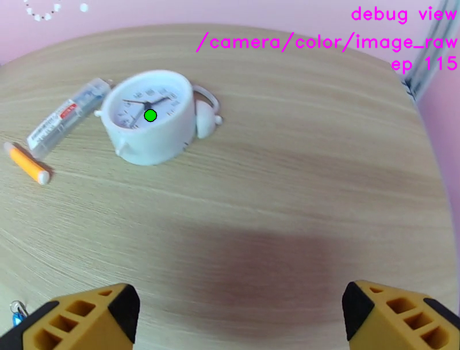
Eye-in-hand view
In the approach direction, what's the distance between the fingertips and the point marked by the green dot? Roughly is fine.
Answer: about 141mm
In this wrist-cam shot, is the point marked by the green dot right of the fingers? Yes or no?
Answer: no
